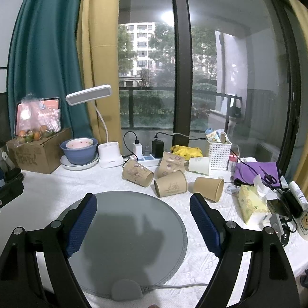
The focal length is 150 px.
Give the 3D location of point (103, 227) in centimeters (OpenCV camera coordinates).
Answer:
(-11.3, 16.9, 28.9)

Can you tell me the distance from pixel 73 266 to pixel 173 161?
0.444m

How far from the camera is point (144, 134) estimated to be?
74.7 centimetres

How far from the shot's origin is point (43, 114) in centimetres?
49.0

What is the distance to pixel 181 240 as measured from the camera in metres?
0.269

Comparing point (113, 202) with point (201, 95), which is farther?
point (201, 95)

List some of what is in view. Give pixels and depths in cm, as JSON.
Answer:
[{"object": "white basket", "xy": [219, 151], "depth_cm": 53.3}, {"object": "white desk lamp", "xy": [109, 154], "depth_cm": 59.0}, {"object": "purple cloth", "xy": [258, 169], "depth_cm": 46.9}, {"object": "plate", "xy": [79, 167], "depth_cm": 51.2}, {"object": "white cup", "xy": [199, 165], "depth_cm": 51.4}, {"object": "tissue pack", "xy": [251, 205], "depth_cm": 28.9}]

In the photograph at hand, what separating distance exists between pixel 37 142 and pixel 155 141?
48.0 cm

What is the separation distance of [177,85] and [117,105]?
28.9 centimetres

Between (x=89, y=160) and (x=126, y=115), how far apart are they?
11.43 inches

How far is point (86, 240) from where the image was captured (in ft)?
0.806

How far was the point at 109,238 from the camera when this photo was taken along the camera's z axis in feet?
0.866

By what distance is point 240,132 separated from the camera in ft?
2.434

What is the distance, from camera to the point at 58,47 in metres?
0.424

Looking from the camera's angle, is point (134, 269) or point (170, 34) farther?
point (170, 34)

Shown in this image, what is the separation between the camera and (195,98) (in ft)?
2.133

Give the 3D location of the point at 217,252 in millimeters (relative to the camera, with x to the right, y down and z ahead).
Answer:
(37, 54, 62)

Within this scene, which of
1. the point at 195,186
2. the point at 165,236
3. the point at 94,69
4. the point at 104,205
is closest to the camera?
the point at 165,236
